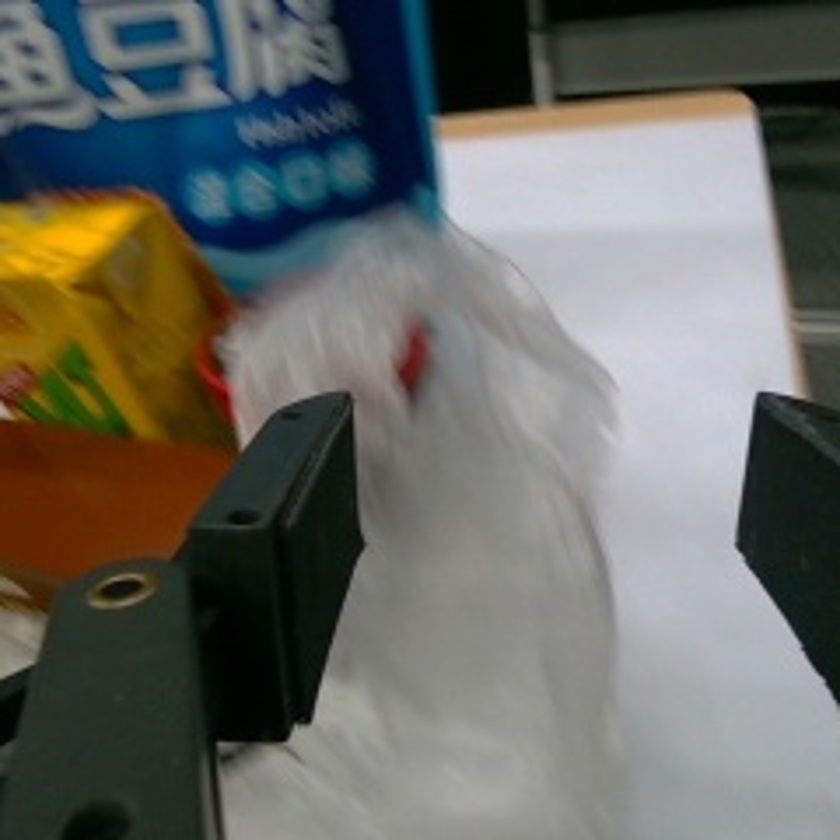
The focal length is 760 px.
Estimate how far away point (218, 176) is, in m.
0.23
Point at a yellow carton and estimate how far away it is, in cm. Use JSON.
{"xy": [75, 316], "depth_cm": 20.3}
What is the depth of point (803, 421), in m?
0.09
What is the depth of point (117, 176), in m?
0.23
